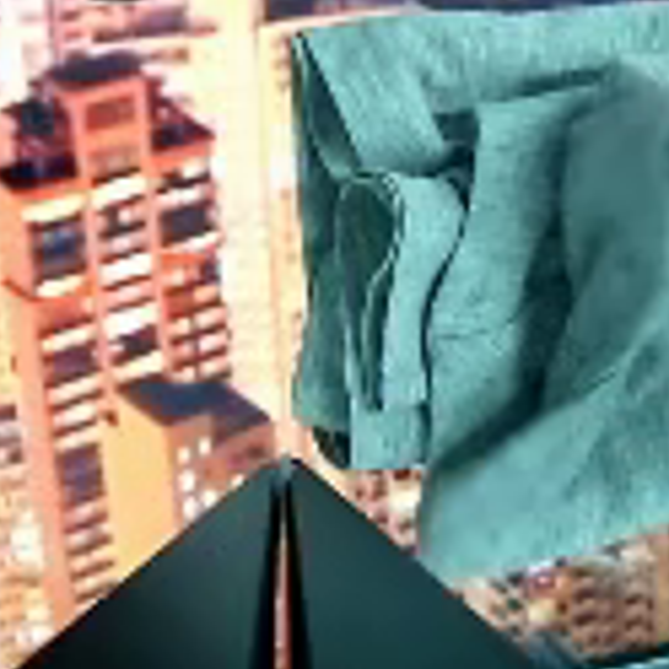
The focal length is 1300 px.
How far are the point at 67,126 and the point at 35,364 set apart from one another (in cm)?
6.7

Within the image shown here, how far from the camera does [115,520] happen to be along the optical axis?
1.242ft

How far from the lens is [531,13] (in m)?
0.372

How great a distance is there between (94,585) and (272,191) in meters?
0.128

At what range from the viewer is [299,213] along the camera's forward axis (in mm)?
370

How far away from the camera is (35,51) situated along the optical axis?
1.097ft

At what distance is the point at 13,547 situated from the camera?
1.217ft

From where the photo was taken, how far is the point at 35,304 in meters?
0.353

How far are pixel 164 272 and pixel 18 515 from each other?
0.082 m

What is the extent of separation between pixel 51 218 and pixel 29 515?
0.285ft

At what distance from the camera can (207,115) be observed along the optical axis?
1.161ft

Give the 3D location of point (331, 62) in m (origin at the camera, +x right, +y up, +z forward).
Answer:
(-0.001, 0.075, 0.357)

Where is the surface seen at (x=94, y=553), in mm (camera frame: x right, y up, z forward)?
(-70, -64, 379)

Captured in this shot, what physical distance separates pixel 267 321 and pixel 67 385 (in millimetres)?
60

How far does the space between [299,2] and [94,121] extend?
0.065 meters

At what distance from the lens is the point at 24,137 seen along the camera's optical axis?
340 millimetres

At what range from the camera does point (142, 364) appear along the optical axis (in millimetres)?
368

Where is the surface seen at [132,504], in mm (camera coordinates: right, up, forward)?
(-59, -50, 379)
